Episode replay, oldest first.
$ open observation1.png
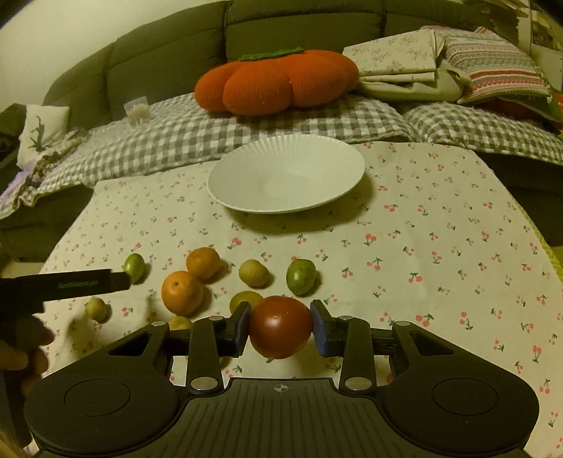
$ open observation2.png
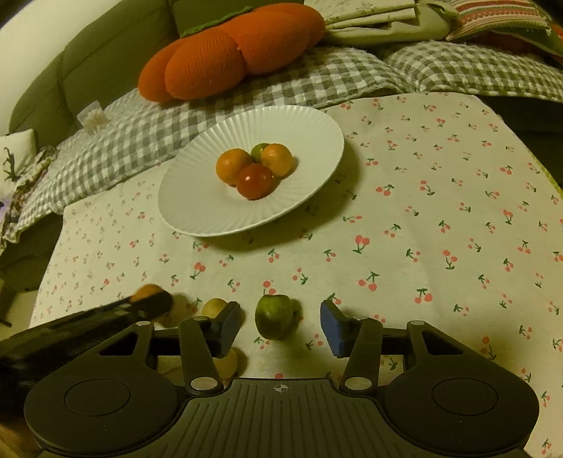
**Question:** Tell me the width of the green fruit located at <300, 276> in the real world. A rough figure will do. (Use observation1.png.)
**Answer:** Around 29mm across.

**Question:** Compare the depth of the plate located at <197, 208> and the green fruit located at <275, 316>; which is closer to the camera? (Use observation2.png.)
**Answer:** The green fruit is closer to the camera.

